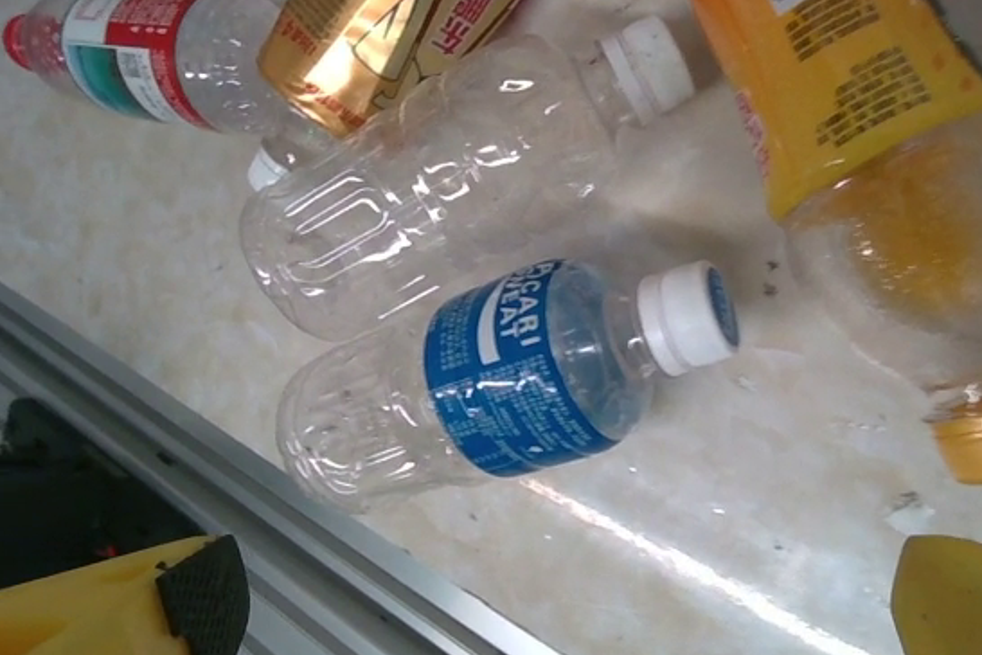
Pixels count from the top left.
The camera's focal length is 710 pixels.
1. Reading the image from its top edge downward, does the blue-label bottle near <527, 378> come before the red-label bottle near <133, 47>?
no
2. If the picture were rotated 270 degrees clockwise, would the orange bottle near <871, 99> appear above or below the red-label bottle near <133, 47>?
above
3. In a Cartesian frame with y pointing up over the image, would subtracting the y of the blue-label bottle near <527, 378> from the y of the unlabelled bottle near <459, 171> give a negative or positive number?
positive
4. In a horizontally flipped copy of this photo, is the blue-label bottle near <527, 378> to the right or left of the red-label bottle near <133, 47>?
left
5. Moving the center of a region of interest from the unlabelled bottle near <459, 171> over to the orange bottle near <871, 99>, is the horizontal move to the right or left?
right
